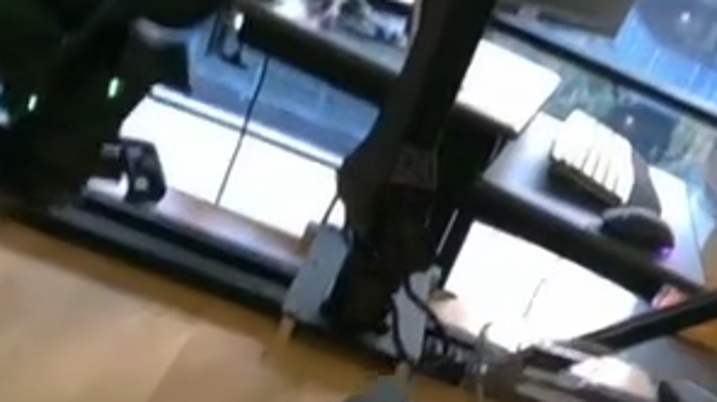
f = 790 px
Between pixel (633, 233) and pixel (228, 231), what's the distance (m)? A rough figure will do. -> ~0.59 m
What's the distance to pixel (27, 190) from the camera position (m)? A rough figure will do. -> 0.57 m from the camera.
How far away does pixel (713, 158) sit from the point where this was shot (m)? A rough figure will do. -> Its depth is about 3.44 m.
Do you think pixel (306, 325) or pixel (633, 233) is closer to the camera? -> Pixel (306, 325) is closer.
